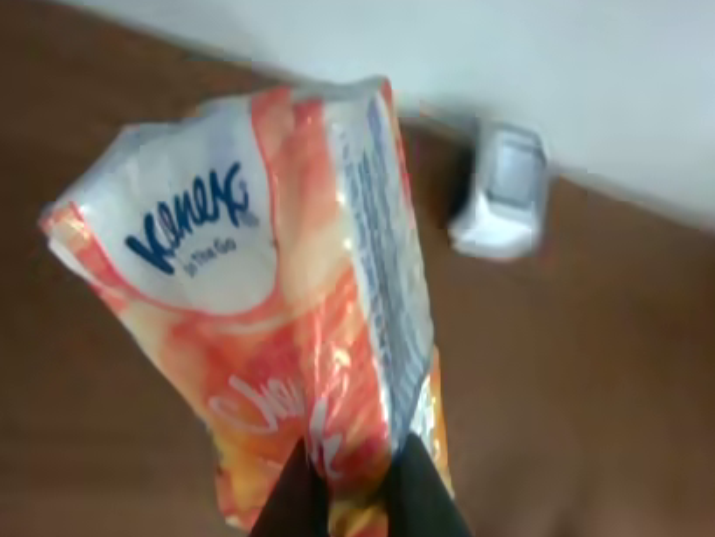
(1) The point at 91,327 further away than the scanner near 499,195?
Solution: no
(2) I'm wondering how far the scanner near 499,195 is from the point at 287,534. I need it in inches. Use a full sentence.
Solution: The vector from the point at 287,534 to the scanner near 499,195 has a length of 22.7 in.
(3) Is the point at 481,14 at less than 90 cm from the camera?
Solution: yes
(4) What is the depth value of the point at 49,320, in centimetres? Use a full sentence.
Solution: Looking through the camera, the point at 49,320 is about 45.6 cm away.
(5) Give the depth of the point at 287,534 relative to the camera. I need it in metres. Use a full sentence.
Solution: The point at 287,534 lies at roughly 0.063 m from the camera.
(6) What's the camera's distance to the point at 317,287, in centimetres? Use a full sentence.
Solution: The range from the camera to the point at 317,287 is 8.7 cm.
